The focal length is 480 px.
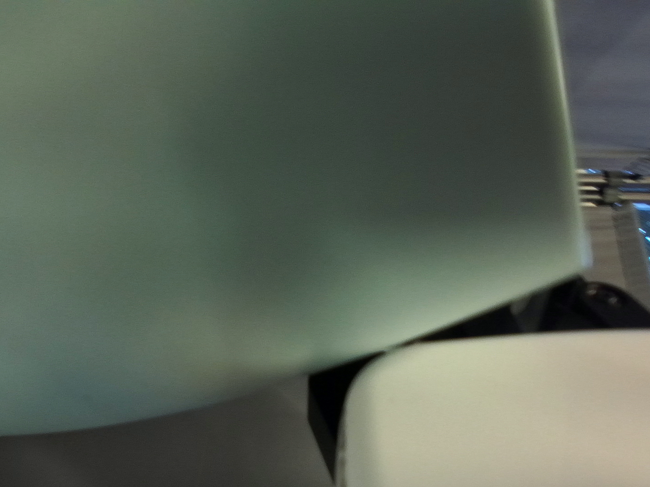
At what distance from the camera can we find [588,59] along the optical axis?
0.441m

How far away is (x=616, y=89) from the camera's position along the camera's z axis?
47.7 centimetres

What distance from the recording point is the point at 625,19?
1.304 ft

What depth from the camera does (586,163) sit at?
0.619 meters

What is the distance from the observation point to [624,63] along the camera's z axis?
1.457 feet

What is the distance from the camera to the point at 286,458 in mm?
512

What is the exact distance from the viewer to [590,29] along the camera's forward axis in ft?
1.340

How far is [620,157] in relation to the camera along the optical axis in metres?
0.597

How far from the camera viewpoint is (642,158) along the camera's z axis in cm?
59.3
